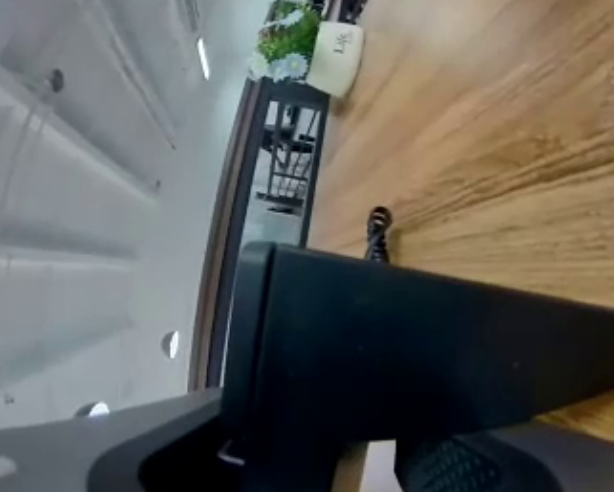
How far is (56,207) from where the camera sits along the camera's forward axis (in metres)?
3.037

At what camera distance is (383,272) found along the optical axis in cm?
6.1

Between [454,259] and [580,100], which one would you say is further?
[454,259]

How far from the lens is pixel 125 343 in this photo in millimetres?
4942

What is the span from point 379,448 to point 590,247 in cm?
18.7

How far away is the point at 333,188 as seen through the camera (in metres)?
0.485

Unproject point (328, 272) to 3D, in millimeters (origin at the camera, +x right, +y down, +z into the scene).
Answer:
(4, 6, 60)

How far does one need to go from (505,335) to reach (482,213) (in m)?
0.088

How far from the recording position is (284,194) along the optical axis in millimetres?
5674

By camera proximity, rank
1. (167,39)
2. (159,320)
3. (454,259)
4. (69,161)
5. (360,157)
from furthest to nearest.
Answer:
1. (159,320)
2. (167,39)
3. (69,161)
4. (360,157)
5. (454,259)

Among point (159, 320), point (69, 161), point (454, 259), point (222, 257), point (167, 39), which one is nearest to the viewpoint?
point (454, 259)

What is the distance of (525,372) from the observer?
0.192ft

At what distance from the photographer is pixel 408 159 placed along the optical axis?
0.221 meters

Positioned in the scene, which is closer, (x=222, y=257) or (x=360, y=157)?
(x=360, y=157)

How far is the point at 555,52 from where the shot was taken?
87 mm

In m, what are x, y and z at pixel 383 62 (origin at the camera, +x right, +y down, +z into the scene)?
(0.093, -0.230, 0.321)

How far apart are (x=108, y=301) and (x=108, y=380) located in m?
1.399

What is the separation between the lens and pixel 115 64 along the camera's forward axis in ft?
10.462

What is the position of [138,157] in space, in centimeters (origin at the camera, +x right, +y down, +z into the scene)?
(-294.9, -153.8, 463.1)

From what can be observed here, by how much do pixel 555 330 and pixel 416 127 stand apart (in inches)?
7.75

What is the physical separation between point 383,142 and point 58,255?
4403 mm

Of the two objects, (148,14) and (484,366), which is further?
(148,14)
